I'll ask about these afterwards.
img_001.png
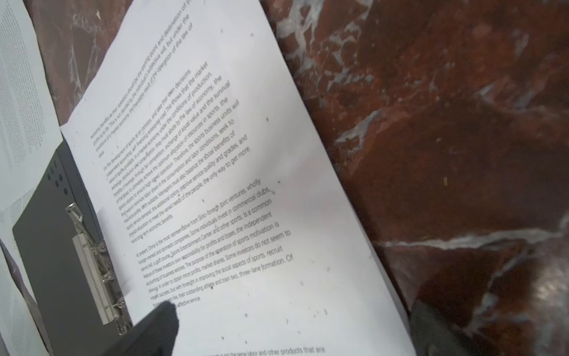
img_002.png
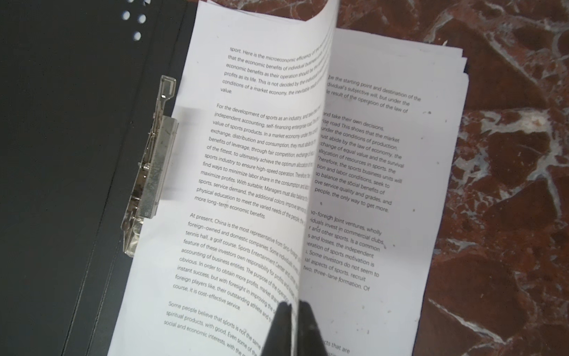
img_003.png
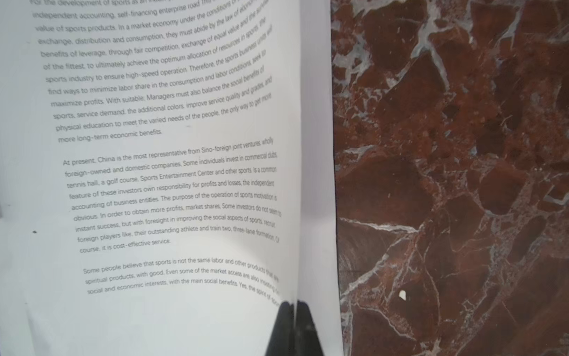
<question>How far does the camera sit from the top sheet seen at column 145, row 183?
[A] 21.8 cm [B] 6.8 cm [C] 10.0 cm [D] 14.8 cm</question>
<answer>[D] 14.8 cm</answer>
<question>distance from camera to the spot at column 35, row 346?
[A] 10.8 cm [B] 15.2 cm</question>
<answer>[B] 15.2 cm</answer>
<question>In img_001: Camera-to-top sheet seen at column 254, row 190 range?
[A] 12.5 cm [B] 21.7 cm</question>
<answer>[A] 12.5 cm</answer>
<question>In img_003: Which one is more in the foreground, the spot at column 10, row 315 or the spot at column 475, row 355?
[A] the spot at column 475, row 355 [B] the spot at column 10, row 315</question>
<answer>[B] the spot at column 10, row 315</answer>
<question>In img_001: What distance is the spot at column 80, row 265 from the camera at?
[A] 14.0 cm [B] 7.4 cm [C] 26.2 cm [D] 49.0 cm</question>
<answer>[C] 26.2 cm</answer>
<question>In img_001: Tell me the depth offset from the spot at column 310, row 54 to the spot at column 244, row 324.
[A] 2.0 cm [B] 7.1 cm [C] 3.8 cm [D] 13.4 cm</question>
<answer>[C] 3.8 cm</answer>
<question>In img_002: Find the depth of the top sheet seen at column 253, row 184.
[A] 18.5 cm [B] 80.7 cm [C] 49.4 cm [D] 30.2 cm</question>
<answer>[A] 18.5 cm</answer>
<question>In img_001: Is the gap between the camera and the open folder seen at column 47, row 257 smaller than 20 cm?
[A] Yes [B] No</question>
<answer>[B] No</answer>
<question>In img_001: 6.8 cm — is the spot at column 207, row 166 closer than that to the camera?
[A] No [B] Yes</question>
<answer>[A] No</answer>
